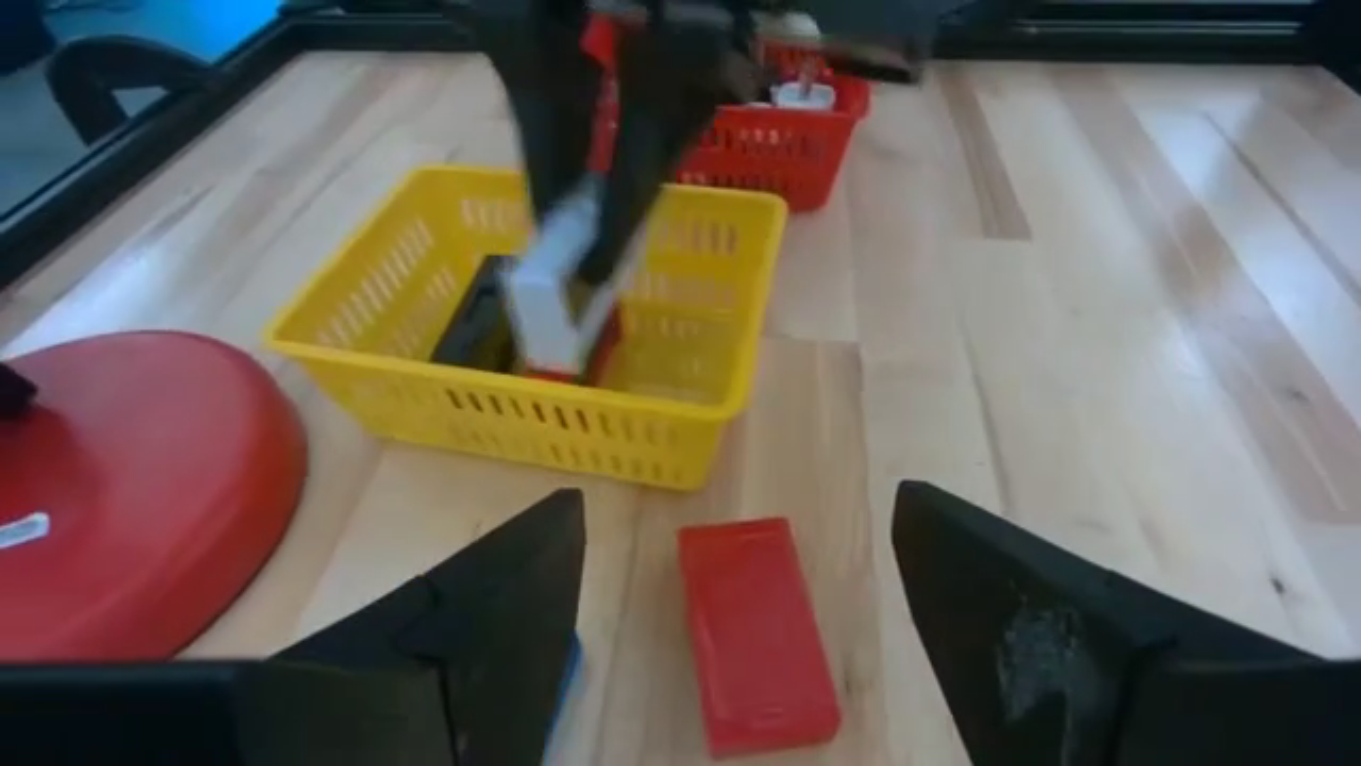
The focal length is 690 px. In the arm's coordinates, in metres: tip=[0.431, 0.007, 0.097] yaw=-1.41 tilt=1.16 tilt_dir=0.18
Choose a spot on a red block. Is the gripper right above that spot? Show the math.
Red block: at (768, 692)
Where the gripper would land: (741, 724)
Error right in the picture ≈ 0.007 m
Error up in the picture ≈ 0.007 m
Picture right, in the arm's axes = (cos(yaw), sin(yaw)) = (cos(-1.41), sin(-1.41)) = (0.160, -0.987)
Picture up, in the arm's axes = (-sin(yaw), cos(yaw)) = (0.987, 0.160)
Move = error right * picture right + error up * picture up = 0.007 * (0.160, -0.987) + 0.007 * (0.987, 0.160) = (0.008, -0.006) m
New position = tip + move = (0.431, 0.007) + (0.008, -0.006) = (0.439, 0.001) m
Distance to move = sqrt(0.008^2 + (-0.006)^2) = 0.010 m
Lined up (within 0.02 m)? 0.010 < 0.02, so yes
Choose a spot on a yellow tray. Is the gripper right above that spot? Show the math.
Yellow tray: at (630, 428)
Where the gripper would land: (741, 724)
Error right in the picture ≈ -0.029 m
Error up in the picture ≈ 0.076 m
Picture right, in the arm's axes = (cos(yaw), sin(yaw)) = (cos(-1.41), sin(-1.41)) = (0.160, -0.987)
Picture up, in the arm's axes = (-sin(yaw), cos(yaw)) = (0.987, 0.160)
Move = error right * picture right + error up * picture up = -0.029 * (0.160, -0.987) + 0.076 * (0.987, 0.160) = (0.070, 0.041) m
New position = tip + move = (0.431, 0.007) + (0.070, 0.041) = (0.501, 0.048) m
Distance to move = sqrt(0.070^2 + 0.041^2) = 0.081 m
Lined up (within 0.02 m)? 0.081 >= 0.02, so no
